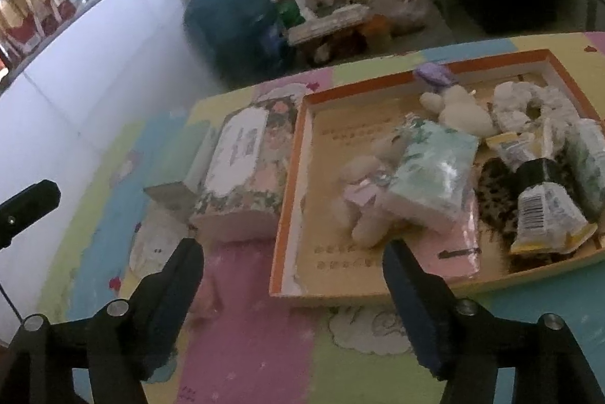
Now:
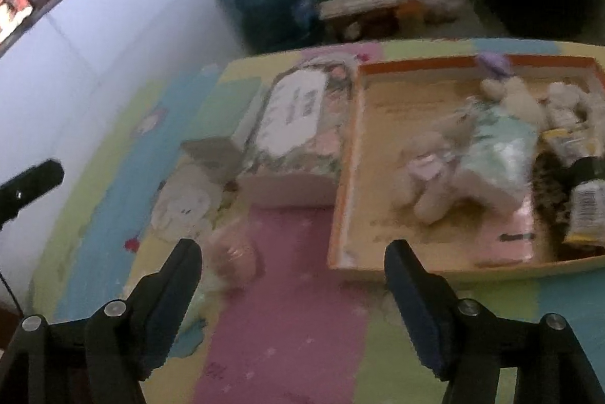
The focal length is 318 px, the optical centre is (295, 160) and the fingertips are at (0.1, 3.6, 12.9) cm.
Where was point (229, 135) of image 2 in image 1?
[181, 180]
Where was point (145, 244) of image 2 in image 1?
[125, 283]
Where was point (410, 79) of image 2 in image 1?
[355, 103]
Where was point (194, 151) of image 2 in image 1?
[157, 196]
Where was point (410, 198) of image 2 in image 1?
[348, 224]
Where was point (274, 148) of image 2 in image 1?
[219, 189]
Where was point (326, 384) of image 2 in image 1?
out of view
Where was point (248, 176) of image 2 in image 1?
[198, 216]
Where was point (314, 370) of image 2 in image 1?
[269, 391]
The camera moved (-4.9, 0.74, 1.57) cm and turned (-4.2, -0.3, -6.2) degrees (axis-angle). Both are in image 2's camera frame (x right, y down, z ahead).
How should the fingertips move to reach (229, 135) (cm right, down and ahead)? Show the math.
In image 1: (181, 180)
Lens distortion: too large to triangulate
Depth ≈ 27.1 cm
Right of the camera = (x - centre x) · depth / focal length = (229 - 295) · 27.1 / 318 = -5.6 cm
Down from the camera = (y - centre y) · depth / focal length = (135 - 160) · 27.1 / 318 = -2.1 cm
Offset = (right, down, depth) - fingertips = (-5.6, -2.1, 27.1) - (0.1, 3.6, 12.9) = (-5.7, -5.7, 14.2) cm
Between the fingers? no
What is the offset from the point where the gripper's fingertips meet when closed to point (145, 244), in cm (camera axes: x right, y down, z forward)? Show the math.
In image 1: (125, 283)
Lens distortion: too large to triangulate
Depth ≈ 31.6 cm
Right of the camera ≈ -16.6 cm
Down from the camera ≈ 9.3 cm
Offset = (right, down, depth) - fingertips = (-16.6, 9.3, 31.6) - (0.1, 3.6, 12.9) = (-16.7, 5.7, 18.7) cm
Between the fingers? no
